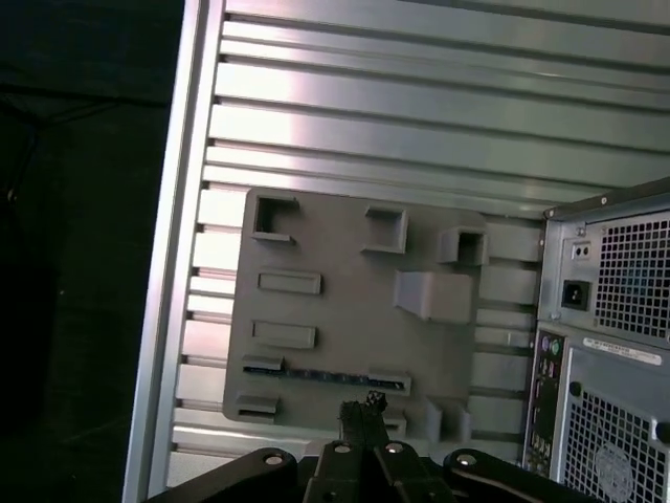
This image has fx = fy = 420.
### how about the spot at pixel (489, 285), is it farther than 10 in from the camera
yes

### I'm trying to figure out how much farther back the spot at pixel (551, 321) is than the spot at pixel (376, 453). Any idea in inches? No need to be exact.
10 in

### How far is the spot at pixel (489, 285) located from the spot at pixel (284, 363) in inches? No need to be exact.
8 in

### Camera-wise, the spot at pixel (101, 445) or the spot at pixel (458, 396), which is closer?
the spot at pixel (458, 396)

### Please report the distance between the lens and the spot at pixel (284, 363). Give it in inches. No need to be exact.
14 in

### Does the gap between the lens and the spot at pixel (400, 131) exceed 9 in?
yes

